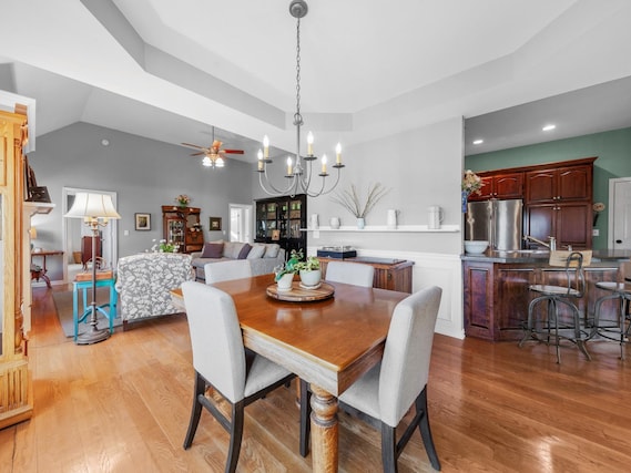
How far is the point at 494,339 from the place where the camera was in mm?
2943

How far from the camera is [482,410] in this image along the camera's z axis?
186cm

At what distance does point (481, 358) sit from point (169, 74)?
12.3 feet

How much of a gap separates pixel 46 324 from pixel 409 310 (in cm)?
433

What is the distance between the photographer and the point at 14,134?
1533 millimetres

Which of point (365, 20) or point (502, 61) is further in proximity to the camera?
point (502, 61)

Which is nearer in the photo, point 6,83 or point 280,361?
point 280,361

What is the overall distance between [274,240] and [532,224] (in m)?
5.46

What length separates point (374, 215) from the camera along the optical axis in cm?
370

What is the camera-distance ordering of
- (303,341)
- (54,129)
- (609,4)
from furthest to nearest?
1. (54,129)
2. (609,4)
3. (303,341)

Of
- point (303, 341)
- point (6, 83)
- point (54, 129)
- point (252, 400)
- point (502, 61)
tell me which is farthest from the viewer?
point (54, 129)

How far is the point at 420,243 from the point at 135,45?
331 centimetres

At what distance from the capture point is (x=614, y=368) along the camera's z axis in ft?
8.03

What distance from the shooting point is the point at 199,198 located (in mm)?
7324

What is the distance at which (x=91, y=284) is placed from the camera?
299 centimetres

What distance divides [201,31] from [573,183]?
579 cm

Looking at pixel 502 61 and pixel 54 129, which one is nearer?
pixel 502 61

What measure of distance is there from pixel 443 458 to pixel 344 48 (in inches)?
112

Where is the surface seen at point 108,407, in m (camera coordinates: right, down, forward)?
(-1.39, 1.14, 1.75)

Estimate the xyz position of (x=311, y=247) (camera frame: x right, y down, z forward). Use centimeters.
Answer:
(-9, 18, 440)

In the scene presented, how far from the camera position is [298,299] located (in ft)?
5.32

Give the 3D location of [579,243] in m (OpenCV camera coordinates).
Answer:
(4.31, 0.11, 4.71)

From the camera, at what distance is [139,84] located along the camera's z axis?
88.7 inches
